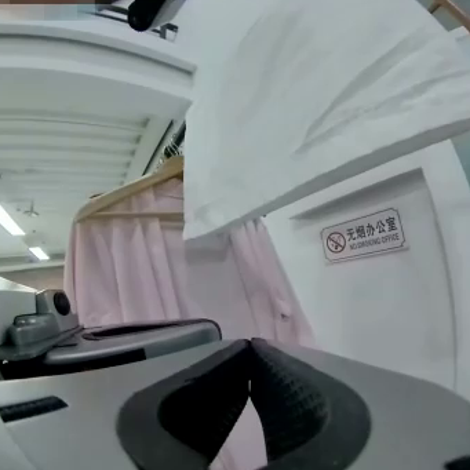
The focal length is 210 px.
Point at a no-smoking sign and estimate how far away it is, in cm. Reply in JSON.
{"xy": [365, 236], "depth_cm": 55.3}
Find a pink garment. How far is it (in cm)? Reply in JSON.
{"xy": [150, 261], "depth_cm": 37.0}
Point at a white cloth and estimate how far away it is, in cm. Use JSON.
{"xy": [328, 90], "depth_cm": 15.8}
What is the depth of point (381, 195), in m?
0.500
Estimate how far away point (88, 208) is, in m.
0.321
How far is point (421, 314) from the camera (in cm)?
43.4
